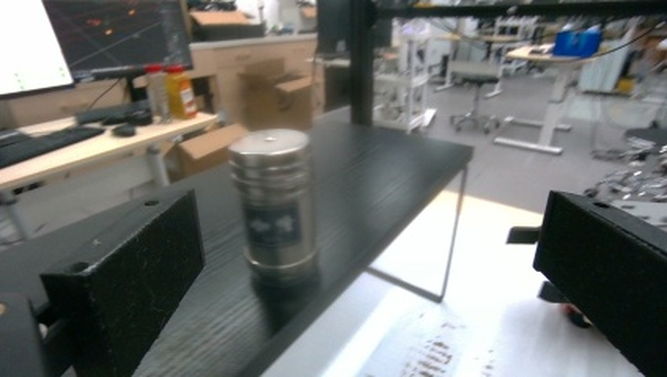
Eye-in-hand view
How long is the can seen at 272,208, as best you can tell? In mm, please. 80 mm
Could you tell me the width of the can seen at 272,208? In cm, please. 3.5 cm
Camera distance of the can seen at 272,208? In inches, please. 6.6 in
